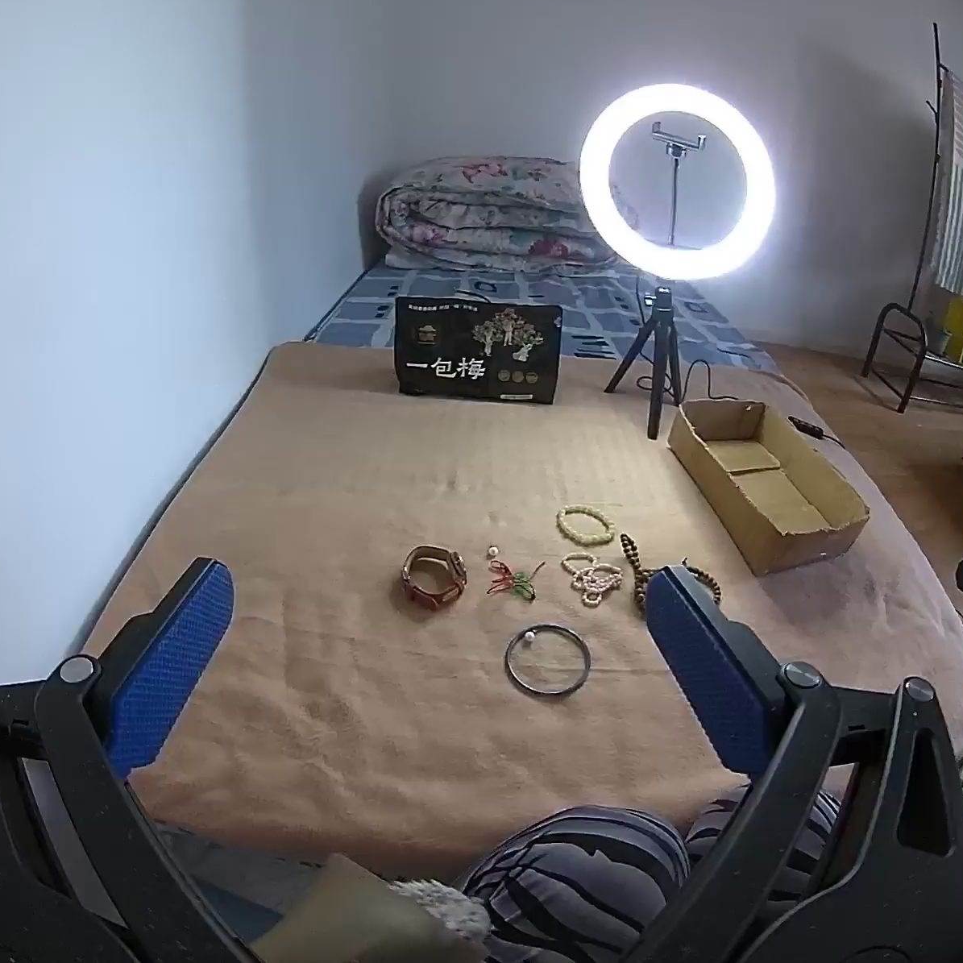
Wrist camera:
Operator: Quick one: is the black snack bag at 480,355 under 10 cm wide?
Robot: No.
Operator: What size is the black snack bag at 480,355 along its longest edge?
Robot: 23.8 cm end to end.
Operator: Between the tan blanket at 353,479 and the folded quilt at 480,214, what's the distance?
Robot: Looks like 99.7 cm.
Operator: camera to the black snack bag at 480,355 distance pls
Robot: 69.6 cm from the camera.
